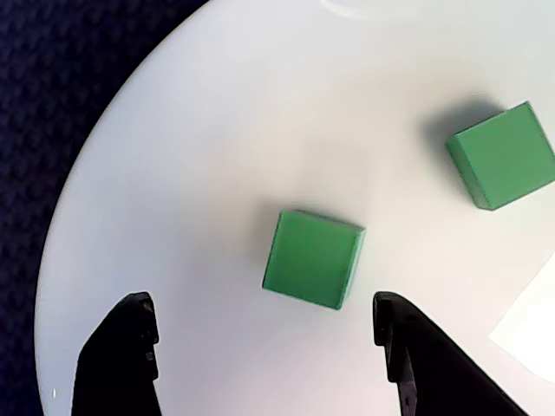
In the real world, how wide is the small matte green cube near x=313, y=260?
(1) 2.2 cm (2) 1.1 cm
1
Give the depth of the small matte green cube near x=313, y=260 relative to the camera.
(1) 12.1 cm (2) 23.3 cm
1
